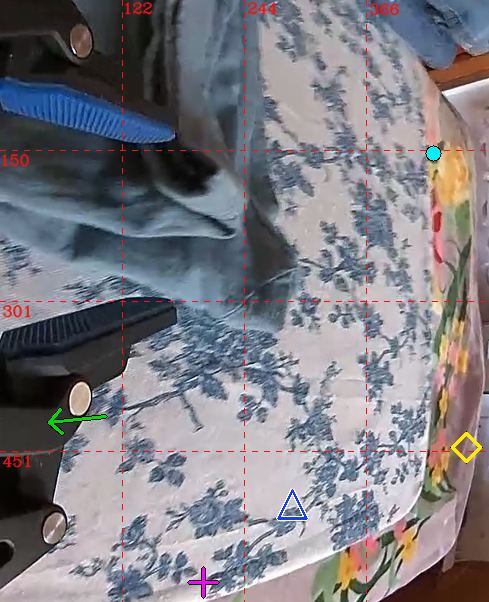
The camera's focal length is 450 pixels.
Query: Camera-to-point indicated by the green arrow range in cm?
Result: 7.3
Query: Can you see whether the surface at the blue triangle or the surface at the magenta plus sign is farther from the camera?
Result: surface at the blue triangle
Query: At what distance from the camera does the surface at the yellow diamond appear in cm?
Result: 123.0
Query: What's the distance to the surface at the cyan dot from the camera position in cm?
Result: 115.1
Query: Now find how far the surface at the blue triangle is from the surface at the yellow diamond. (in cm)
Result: 120.8
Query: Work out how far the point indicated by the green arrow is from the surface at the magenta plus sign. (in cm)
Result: 19.2
